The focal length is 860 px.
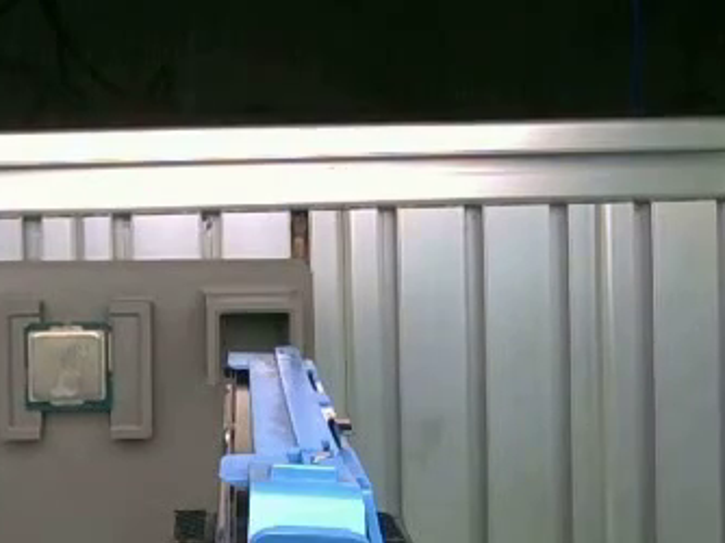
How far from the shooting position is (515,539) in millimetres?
418

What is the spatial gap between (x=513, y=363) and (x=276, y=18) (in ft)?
2.951

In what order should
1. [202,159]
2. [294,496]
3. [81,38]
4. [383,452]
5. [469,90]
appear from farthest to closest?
[469,90]
[81,38]
[383,452]
[202,159]
[294,496]

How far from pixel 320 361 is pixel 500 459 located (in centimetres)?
9.6

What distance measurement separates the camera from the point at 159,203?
376 millimetres

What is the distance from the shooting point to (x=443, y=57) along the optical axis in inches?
48.99

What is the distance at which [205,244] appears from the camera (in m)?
0.380

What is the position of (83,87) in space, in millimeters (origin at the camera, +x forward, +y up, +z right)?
(1152, 256, -389)

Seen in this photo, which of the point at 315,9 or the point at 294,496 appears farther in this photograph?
the point at 315,9

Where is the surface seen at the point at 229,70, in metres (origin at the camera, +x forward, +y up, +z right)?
(1.187, 0.284, -0.188)

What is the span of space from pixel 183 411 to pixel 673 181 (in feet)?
0.814

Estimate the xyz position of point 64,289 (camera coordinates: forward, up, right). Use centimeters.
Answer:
(36.0, -0.8, -12.9)

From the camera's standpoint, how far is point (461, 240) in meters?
0.402

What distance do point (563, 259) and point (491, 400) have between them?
73 mm

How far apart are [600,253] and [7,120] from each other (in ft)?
3.157

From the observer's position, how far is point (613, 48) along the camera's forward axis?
129.0cm

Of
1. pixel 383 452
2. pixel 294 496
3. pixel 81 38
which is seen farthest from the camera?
pixel 81 38

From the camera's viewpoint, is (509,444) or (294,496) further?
(509,444)

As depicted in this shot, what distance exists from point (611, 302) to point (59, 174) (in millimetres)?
259

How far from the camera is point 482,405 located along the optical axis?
16.14 inches

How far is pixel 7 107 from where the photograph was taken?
44.71 inches

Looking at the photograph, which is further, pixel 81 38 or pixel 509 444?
pixel 81 38

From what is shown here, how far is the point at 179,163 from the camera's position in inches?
14.80
